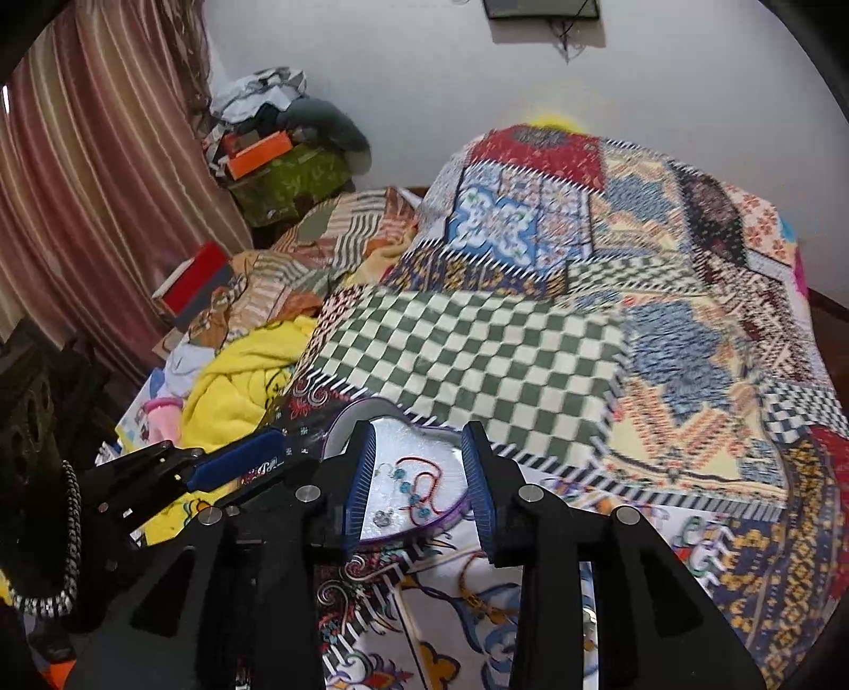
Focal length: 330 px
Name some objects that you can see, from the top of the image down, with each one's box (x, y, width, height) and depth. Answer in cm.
- orange box: [227, 132, 66, 48], 106.2 cm
- patchwork bedspread: [187, 188, 228, 163], 82.5 cm
- red box: [153, 241, 75, 75], 84.0 cm
- yellow cloth: [143, 316, 174, 229], 36.5 cm

